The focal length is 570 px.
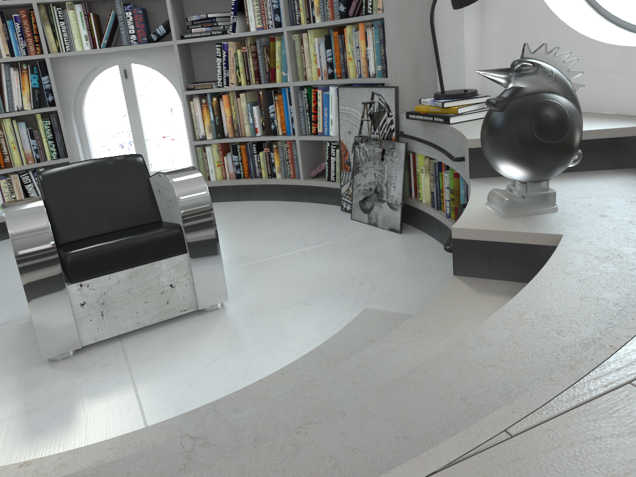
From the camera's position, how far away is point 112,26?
4281 millimetres

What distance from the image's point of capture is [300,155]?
4.26m

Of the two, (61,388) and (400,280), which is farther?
(400,280)

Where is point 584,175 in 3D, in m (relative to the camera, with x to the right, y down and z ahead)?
(1.09, -0.26, 2.35)

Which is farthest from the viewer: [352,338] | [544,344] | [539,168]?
[352,338]

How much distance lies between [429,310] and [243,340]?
96cm

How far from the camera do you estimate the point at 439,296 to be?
6.00 ft

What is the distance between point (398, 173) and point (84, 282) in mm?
1875

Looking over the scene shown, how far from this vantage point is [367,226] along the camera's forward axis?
368 centimetres

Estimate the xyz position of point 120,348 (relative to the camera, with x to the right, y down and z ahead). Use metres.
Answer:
(-0.84, 0.47, 2.46)

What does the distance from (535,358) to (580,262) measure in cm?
52

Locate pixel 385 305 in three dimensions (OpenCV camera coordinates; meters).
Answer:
(0.31, 0.30, 2.59)

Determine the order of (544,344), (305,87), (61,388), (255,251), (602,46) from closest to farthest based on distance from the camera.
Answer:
(544,344)
(61,388)
(602,46)
(255,251)
(305,87)

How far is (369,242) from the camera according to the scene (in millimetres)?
3390

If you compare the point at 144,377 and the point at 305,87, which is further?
the point at 305,87

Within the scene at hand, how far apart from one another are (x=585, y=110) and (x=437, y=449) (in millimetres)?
2576

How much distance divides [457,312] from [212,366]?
1017 mm

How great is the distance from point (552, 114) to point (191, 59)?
3.49m

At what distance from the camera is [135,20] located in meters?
4.24

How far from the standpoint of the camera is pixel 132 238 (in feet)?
8.08

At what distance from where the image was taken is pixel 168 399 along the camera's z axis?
6.76ft

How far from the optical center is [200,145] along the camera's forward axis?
184 inches

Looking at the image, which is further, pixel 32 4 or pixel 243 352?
pixel 32 4
